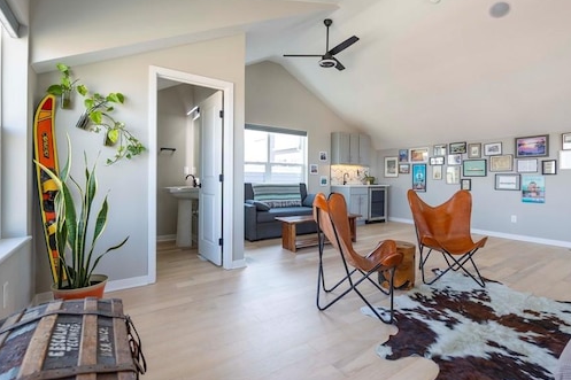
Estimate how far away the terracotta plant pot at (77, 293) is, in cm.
195.0
